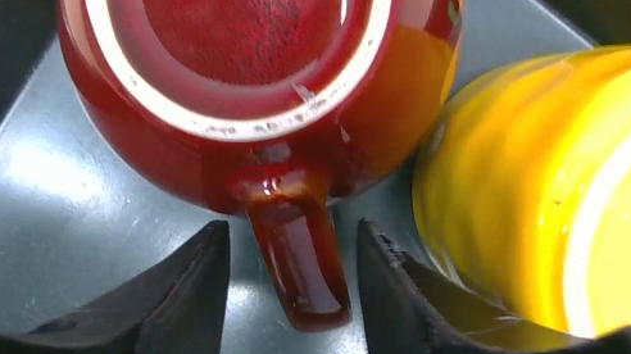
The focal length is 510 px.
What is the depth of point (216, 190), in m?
0.104
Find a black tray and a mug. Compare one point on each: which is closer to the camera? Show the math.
Black tray: pixel (10, 214), depth ≈ 17.9 cm
Mug: pixel (262, 25), depth ≈ 8.8 cm
Comparison: 8.8 < 17.9
Answer: mug
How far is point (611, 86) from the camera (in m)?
0.093
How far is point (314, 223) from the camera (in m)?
0.103
